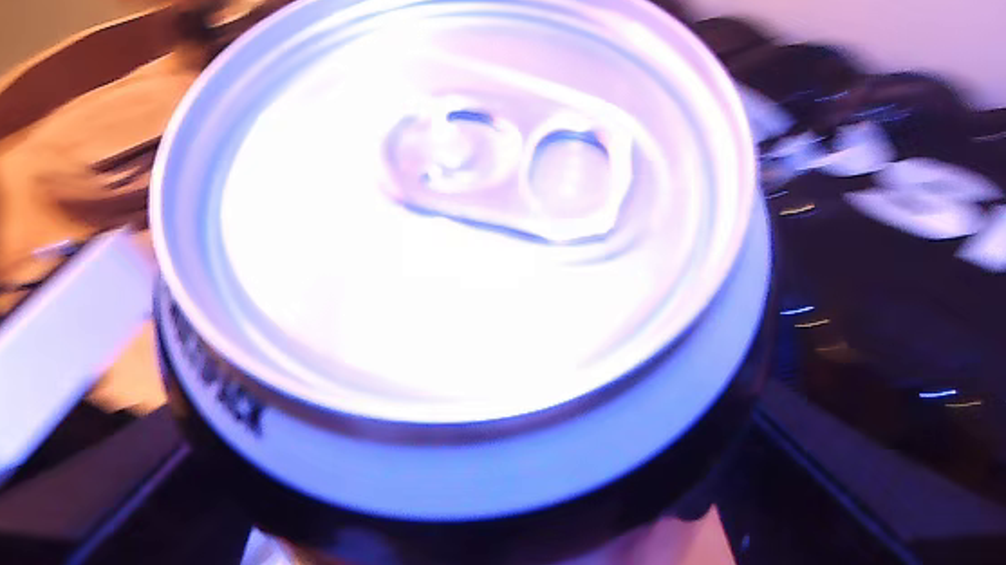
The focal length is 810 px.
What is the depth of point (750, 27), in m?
0.59
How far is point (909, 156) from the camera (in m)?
0.47
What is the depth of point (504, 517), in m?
0.07
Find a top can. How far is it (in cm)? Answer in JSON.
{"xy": [454, 190], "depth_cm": 8.5}
